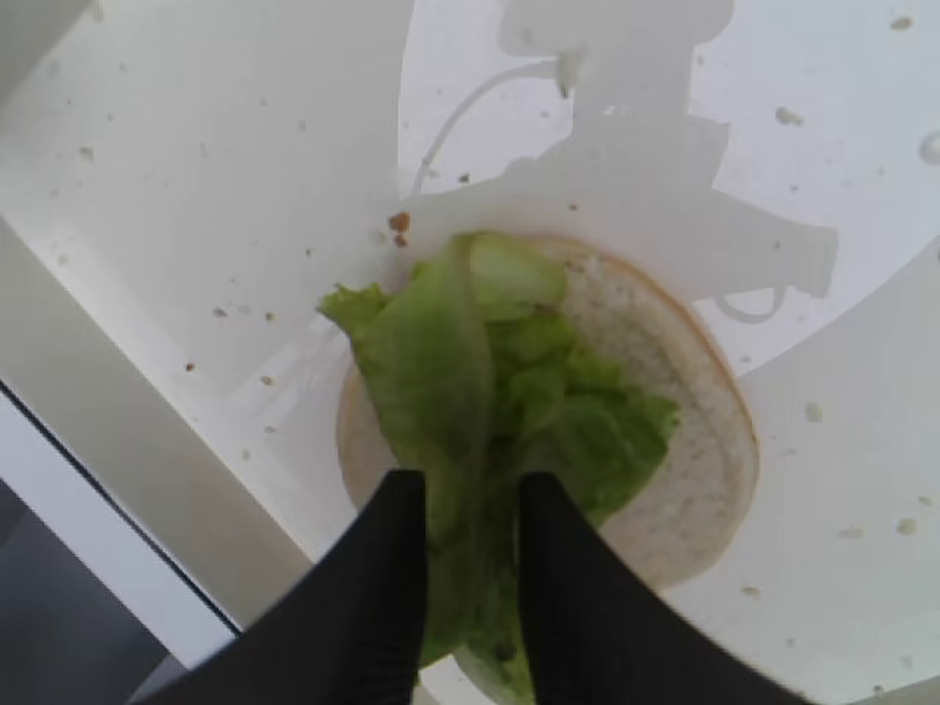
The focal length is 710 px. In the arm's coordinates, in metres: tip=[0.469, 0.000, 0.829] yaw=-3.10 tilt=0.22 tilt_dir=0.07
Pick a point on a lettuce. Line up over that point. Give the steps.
Lettuce: pixel (492, 419)
Going straight down, the gripper lands at: (481, 504)
Gap right in the picture ~ 0.001 m
Gap up in the picture ~ 0.014 m
Picture right, in the arm's axes = (cos(yaw), sin(yaw)) = (cos(-3.10), sin(-3.10)) = (-0.999, -0.042)
Picture up, in the arm's axes = (-sin(yaw), cos(yaw)) = (0.042, -0.999)
Move = gap right * picture right + gap up * picture up = 0.001 * (-0.999, -0.042) + 0.014 * (0.042, -0.999) = (0.000, -0.014) m
Target = tip + move = (0.469, 0.000) + (0.000, -0.014) = (0.469, -0.014) m
Distance to move = sqrt(0.000**2 + (-0.014)**2) = 0.014 m
Lined up before the move (within 0.02 m)? 0.014 < 0.02, so yes
